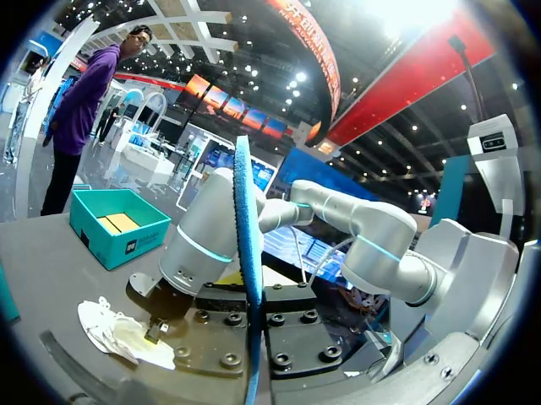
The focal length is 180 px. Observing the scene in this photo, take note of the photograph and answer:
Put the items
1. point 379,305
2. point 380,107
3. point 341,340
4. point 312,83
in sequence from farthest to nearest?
point 312,83, point 380,107, point 379,305, point 341,340

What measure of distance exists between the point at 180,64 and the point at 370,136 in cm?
793.4

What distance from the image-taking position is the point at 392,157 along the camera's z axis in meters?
5.250

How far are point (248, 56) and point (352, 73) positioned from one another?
3100 millimetres

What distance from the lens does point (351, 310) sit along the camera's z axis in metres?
2.556

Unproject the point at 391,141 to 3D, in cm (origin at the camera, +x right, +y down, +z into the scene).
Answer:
(433.1, -200.8, 463.8)

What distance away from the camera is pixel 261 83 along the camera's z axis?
5.239 meters

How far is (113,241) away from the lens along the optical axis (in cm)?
37.6

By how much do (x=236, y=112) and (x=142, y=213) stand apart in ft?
20.573

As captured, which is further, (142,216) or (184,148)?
(184,148)

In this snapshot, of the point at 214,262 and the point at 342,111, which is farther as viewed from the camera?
the point at 342,111

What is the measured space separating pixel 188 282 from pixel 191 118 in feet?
22.471

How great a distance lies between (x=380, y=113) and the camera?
11.892ft

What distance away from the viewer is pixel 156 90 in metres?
4.623

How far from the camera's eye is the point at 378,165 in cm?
623.6

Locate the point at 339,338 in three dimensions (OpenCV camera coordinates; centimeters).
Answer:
(96.9, 175.5, 161.1)

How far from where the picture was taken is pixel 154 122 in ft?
16.082
